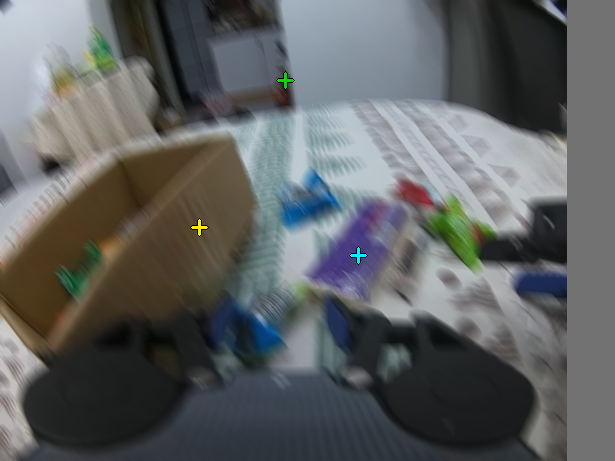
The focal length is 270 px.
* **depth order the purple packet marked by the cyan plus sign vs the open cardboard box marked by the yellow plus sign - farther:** the purple packet
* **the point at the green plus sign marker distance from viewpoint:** 170.5 cm
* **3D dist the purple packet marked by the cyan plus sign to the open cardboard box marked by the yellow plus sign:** 10.9 cm
